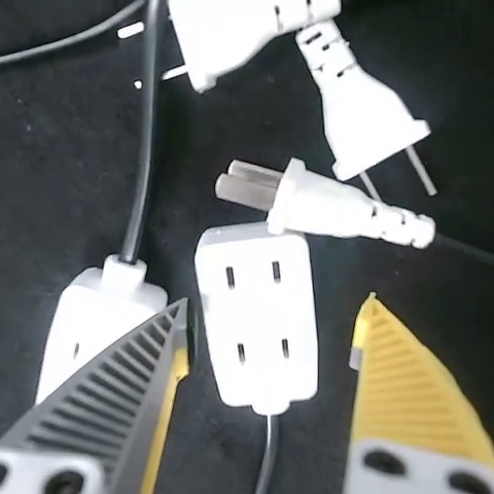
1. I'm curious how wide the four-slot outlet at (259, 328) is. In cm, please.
Close to 2.9 centimeters.
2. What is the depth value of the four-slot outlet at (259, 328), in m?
It's about 0.125 meters away.
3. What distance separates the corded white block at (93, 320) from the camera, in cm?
12.9 centimeters.
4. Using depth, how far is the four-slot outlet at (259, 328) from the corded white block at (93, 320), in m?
Roughly 0.046 meters in a straight line.
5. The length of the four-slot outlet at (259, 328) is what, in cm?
I'd say 5.5 centimeters.
